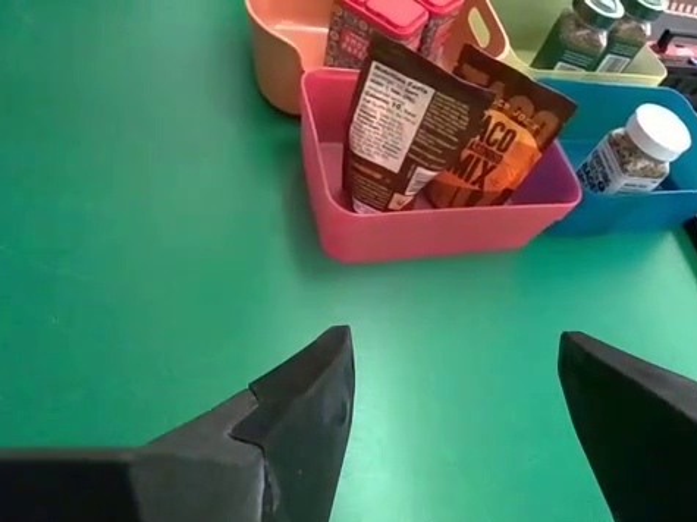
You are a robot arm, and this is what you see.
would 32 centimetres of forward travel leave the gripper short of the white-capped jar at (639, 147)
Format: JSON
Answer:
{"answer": false}
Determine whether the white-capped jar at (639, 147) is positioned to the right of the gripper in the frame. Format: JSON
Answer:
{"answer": true}
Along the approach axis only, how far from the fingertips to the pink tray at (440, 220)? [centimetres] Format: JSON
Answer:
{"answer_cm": 19.5}
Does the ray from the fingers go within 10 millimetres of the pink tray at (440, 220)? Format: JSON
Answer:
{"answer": false}
